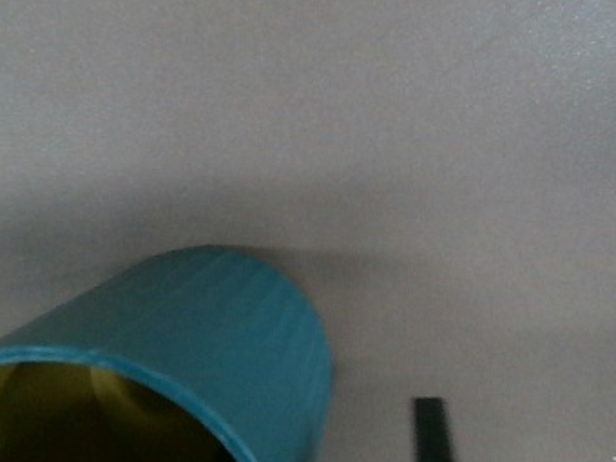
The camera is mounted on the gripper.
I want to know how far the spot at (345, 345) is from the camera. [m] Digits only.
0.216

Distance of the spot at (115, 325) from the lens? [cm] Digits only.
14.2

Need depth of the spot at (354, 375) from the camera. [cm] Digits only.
21.7

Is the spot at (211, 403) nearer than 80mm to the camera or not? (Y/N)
N

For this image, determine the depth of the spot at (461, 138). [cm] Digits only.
20.1

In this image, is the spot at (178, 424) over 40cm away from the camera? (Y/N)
N

